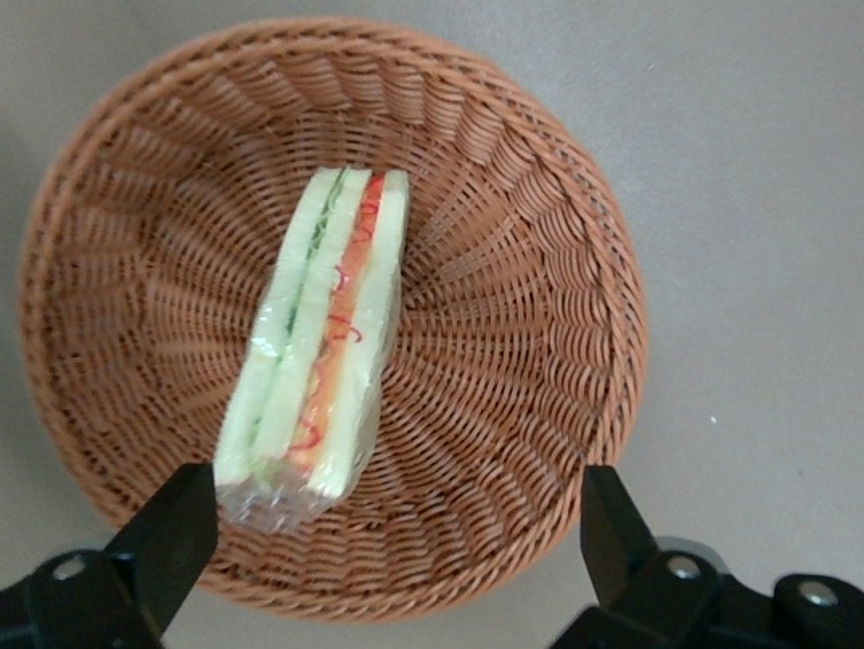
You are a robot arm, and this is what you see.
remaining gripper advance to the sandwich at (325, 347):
8 cm
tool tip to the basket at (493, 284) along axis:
16 cm
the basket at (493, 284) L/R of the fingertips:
right
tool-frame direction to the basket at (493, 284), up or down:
up
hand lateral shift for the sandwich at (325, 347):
left 4 cm
